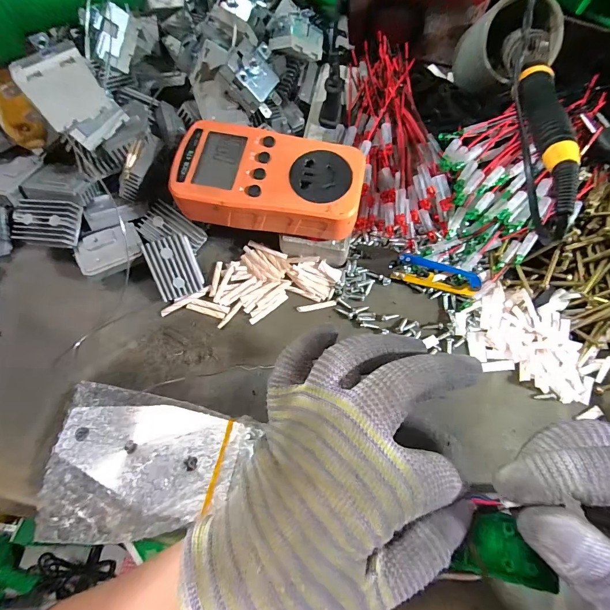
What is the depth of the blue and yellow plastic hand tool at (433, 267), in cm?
27.1
